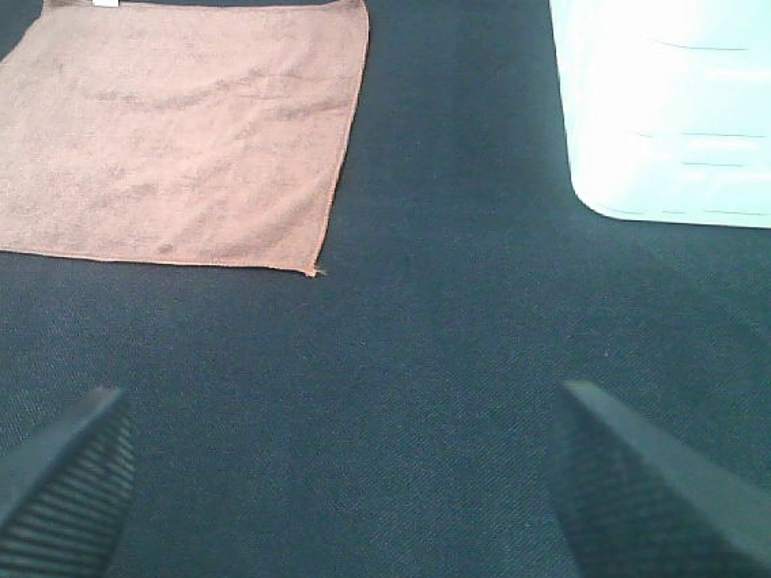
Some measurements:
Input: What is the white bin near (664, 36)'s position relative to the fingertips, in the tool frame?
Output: 17.5cm to the right, 5.3cm up, 26.7cm forward
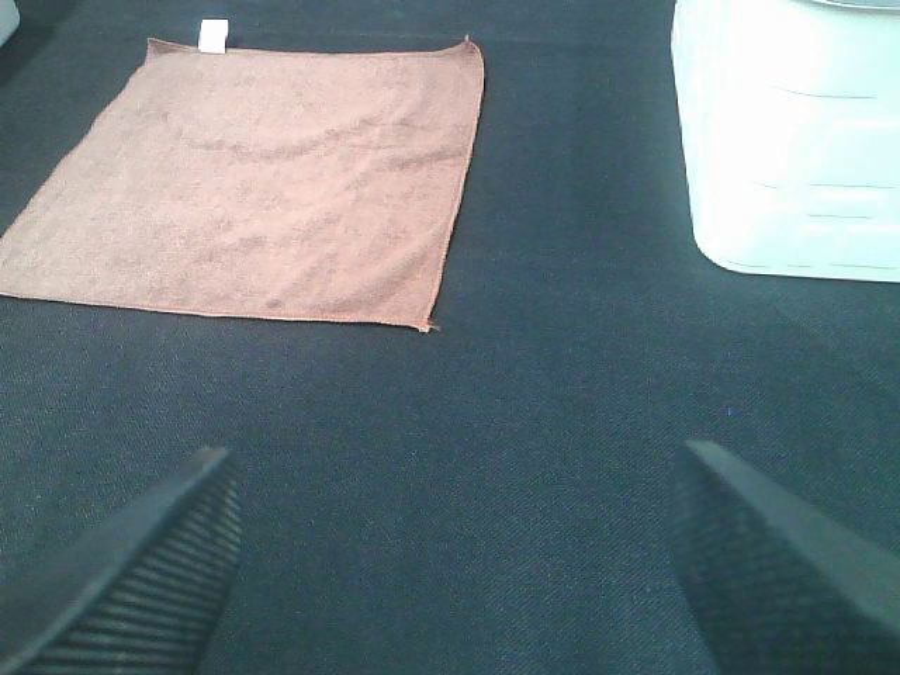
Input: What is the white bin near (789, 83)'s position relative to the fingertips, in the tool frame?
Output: 17.5cm to the right, 5.3cm up, 26.7cm forward
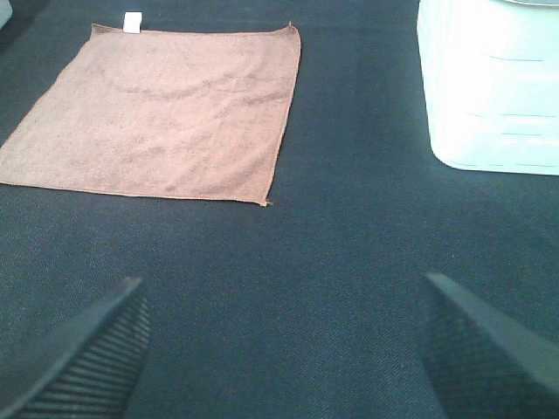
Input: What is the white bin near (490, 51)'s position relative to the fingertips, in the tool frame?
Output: 17.5cm to the right, 5.3cm up, 26.7cm forward
